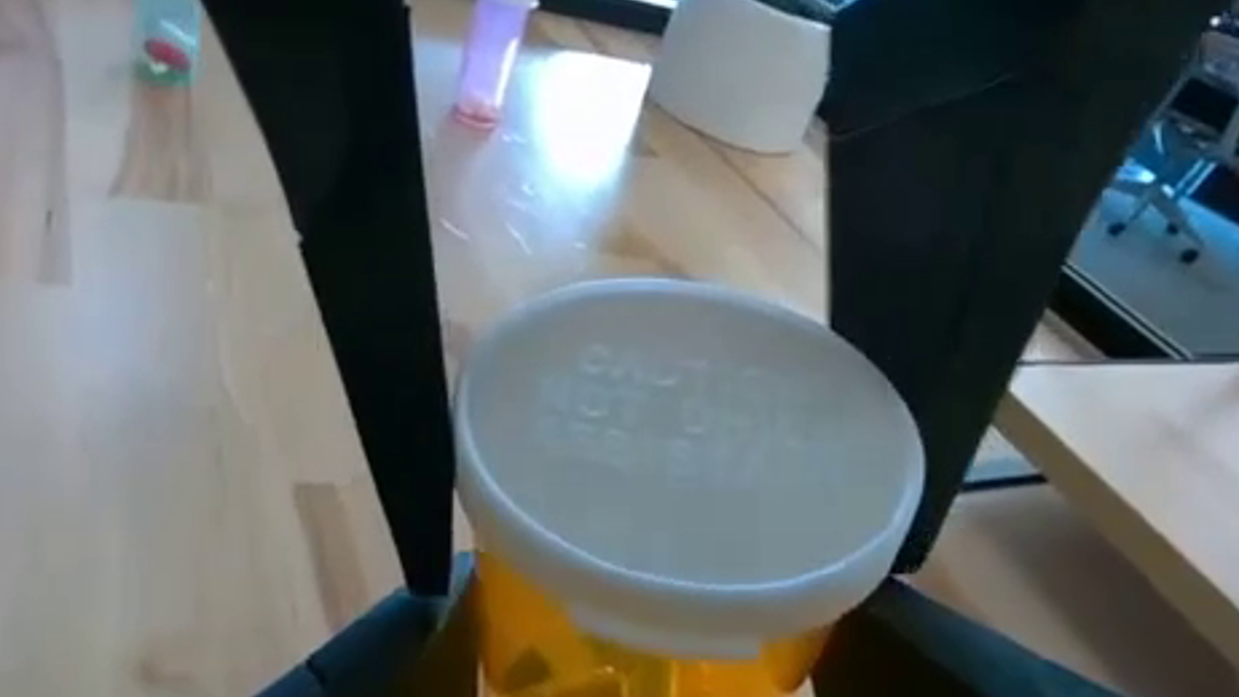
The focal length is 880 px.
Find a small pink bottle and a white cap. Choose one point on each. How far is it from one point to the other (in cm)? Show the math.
Small pink bottle: at (484, 49), depth ≈ 38.2 cm
White cap: at (690, 465), depth ≈ 8.0 cm
Difference across the image ≈ 18.8 cm
Depth difference = 38.2 - 8.0 = 30.2 cm
Straight-line distance = √(difference across the image² + depth difference²) = √(18.8² + 30.2²) = 35.6 cm
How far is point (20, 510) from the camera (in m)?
0.179
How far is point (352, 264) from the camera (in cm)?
7.4
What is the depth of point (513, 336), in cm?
8.9
